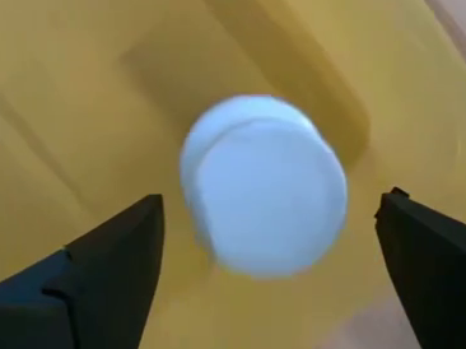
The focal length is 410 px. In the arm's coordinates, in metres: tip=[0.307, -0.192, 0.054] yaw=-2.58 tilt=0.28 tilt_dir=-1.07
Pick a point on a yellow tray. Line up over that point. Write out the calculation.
Yellow tray: pixel (42, 31)
Where the gripper would land: (279, 208)
Offset right in the picture: about -0.086 m
Offset up in the picture: about 0.055 m
Picture right, in the arm's axes = (cos(yaw), sin(yaw)) = (cos(-2.58), sin(-2.58)) = (-0.846, -0.533)
Picture up, in the arm's axes = (-sin(yaw), cos(yaw)) = (0.533, -0.846)
Move = offset right * picture right + offset up * picture up = -0.086 * (-0.846, -0.533) + 0.055 * (0.533, -0.846) = (0.102, -0.001) m
Target = tip + move = (0.307, -0.192) + (0.102, -0.001) = (0.409, -0.193) m
Distance to move = sqrt(0.102^2 + (-0.001)^2) = 0.102 m
Lined up before moving (within 0.02 m)? 0.102 >= 0.02, so no
